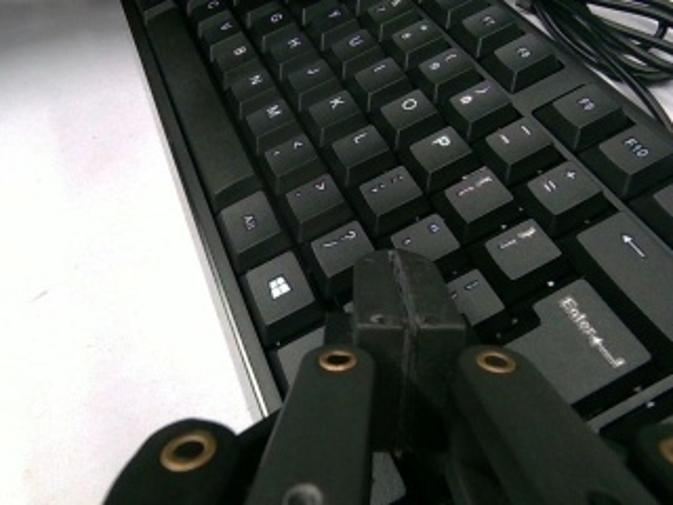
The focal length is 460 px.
Between the spot at pixel (554, 148) and the spot at pixel (411, 360), the one lying at greater depth is the spot at pixel (554, 148).
The estimated depth of the spot at pixel (398, 341) from the camera is 7.2 centimeters.
The spot at pixel (554, 148) and the spot at pixel (411, 360) are 8.3 centimeters apart.
The range offset of the spot at pixel (257, 148) beyond the spot at pixel (657, 175) is 3.5 centimeters.
